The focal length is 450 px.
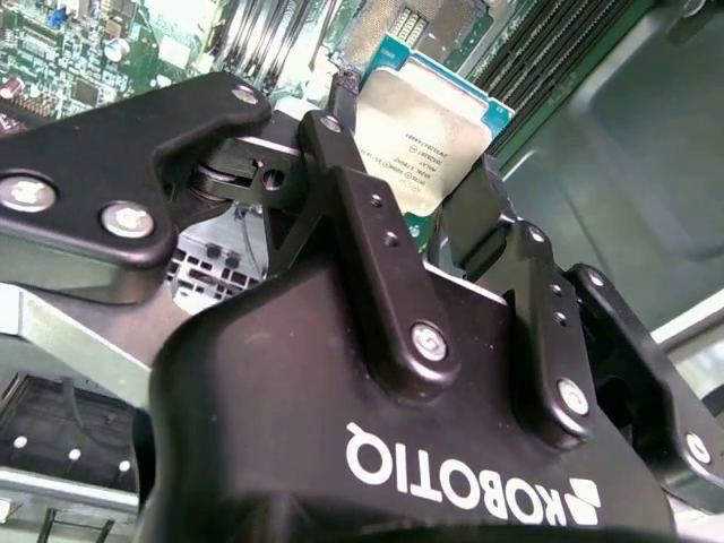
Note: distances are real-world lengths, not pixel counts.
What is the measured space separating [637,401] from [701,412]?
0.038 ft

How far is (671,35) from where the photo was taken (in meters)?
0.196

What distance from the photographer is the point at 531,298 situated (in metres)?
0.085

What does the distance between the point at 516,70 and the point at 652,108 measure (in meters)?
0.066

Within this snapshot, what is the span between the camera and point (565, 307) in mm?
87

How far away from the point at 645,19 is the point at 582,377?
21.5 centimetres

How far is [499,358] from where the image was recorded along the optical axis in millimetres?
77

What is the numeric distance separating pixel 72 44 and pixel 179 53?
53 millimetres

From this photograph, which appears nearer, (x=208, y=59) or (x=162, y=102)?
(x=162, y=102)

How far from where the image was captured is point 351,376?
0.196 feet

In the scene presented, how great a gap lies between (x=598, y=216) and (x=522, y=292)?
124 millimetres

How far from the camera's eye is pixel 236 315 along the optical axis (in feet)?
0.191

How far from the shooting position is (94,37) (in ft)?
0.723

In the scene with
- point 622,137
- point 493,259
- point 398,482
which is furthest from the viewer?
point 622,137

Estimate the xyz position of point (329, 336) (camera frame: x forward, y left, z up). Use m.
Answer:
(0.063, 0.004, -0.009)

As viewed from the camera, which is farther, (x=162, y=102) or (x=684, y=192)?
(x=684, y=192)

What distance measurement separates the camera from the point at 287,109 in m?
0.111

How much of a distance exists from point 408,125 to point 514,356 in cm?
7.5

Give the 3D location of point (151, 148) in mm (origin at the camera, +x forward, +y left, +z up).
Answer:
(70, 33, 19)

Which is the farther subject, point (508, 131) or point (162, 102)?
point (508, 131)

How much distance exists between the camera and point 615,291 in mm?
110

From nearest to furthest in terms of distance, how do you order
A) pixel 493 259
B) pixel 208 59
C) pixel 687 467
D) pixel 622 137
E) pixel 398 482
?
pixel 398 482 < pixel 687 467 < pixel 493 259 < pixel 622 137 < pixel 208 59

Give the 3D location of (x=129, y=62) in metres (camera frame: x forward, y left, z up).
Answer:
(0.228, 0.119, 0.106)
